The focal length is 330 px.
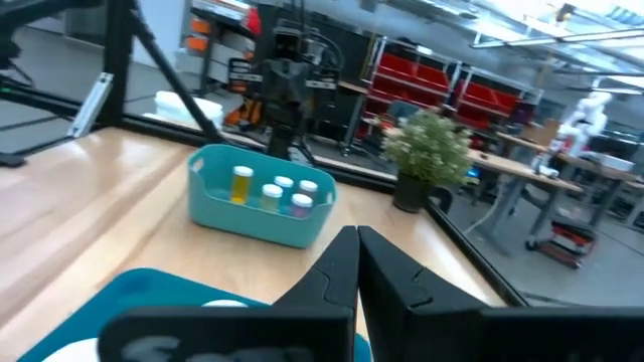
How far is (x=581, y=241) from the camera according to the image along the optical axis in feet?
10.17

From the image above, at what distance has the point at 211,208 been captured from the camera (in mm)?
411

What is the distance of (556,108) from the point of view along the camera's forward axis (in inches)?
180.57

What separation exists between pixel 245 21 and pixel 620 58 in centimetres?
485.8

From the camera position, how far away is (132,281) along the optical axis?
22.9 centimetres

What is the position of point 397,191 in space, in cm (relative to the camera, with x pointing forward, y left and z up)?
(71.1, -16.3, -1.9)

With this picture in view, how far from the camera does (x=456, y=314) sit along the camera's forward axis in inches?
1.64

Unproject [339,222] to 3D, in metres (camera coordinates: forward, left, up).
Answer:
(0.566, -0.028, -0.070)

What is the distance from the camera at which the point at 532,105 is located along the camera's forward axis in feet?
13.95

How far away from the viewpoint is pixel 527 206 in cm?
388.9

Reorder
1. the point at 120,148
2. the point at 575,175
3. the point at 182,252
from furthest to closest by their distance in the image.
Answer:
the point at 575,175
the point at 120,148
the point at 182,252

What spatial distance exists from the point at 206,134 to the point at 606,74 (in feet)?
18.51

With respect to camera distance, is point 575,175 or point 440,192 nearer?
point 440,192

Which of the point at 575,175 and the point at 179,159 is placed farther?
the point at 575,175

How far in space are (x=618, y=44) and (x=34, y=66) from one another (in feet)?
22.75

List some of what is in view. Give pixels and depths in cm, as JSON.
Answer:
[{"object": "teal bin", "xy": [256, 223], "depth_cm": 42.1}]

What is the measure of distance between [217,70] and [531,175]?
2689 mm

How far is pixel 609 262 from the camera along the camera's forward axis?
11.518 feet
